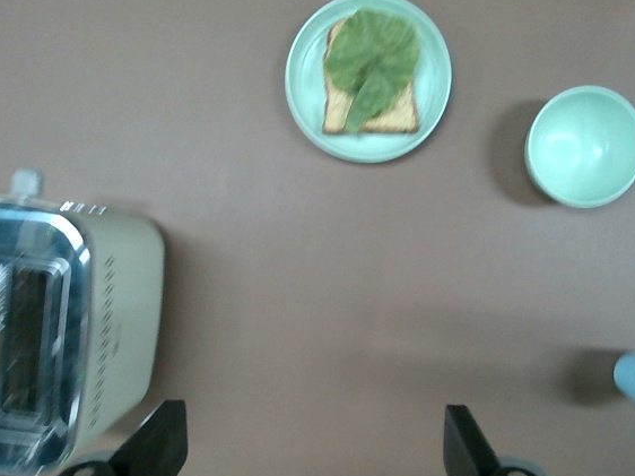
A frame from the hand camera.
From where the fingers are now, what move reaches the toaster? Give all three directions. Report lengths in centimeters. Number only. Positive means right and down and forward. [-23.4, -3.4, +22.8]
